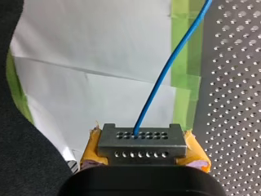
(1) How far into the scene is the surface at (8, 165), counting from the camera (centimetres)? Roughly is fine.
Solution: 57 centimetres.
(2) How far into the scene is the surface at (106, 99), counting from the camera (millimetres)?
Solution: 523 millimetres.
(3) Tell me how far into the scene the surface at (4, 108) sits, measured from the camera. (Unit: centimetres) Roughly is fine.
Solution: 61 centimetres.
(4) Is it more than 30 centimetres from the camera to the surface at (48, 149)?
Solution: Yep.
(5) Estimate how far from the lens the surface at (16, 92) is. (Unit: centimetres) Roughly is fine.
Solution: 63 centimetres.
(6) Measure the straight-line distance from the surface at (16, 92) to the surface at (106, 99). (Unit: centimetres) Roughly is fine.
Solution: 26 centimetres.
